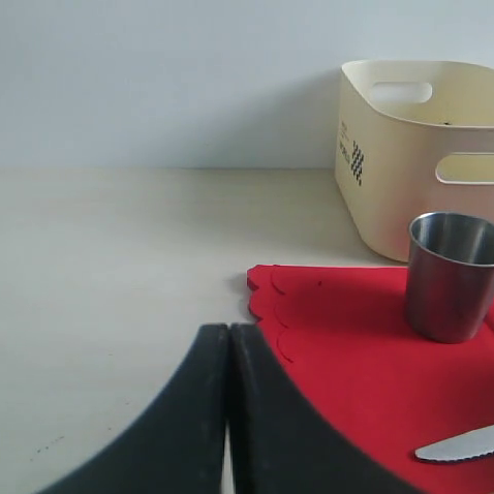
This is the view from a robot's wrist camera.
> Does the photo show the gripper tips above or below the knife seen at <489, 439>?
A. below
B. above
B
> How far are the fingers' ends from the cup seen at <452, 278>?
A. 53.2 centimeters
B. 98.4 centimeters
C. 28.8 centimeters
C
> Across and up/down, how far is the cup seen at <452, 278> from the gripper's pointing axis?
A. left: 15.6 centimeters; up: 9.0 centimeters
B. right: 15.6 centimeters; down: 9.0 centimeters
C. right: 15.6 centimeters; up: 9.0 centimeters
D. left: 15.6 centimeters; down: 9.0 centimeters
B
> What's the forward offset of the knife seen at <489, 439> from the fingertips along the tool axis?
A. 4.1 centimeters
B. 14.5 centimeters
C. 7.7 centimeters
B
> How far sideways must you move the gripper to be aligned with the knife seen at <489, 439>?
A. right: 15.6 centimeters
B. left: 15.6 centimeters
A
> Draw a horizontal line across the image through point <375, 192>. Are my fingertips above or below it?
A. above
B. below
B
